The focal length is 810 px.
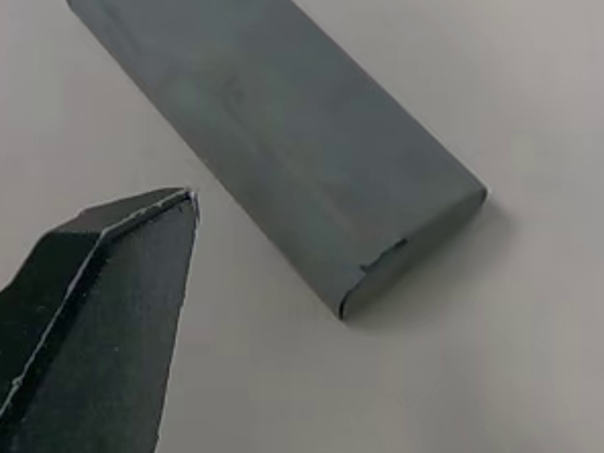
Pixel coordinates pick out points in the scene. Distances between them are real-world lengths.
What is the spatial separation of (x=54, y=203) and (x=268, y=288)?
6.6 cm

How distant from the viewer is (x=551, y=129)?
0.838 feet

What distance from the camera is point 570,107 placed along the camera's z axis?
0.855 feet

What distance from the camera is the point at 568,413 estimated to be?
213mm

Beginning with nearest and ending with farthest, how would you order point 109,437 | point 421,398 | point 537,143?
point 109,437 < point 421,398 < point 537,143

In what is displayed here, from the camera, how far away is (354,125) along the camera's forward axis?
0.234 meters

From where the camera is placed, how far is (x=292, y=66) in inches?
9.63

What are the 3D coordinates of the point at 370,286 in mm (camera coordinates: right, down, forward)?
(19, 16, 218)

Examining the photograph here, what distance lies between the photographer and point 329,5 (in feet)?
0.905

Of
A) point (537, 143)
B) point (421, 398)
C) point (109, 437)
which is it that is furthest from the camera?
point (537, 143)

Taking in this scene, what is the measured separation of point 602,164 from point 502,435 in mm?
95

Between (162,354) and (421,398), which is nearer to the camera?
(162,354)

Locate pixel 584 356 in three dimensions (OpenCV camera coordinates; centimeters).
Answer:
(7.8, 3.6, 22.1)

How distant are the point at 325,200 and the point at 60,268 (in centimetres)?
14.4

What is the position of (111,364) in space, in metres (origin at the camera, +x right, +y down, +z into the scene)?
(-0.018, 0.013, 0.079)

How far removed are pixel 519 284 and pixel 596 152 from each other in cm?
5.7

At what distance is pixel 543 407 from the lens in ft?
0.701

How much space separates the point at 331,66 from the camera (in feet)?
0.802

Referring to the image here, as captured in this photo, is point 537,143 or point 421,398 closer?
point 421,398

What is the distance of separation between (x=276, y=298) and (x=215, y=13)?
0.094 m

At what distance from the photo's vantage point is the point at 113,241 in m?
0.082

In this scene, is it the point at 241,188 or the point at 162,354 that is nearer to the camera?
the point at 162,354
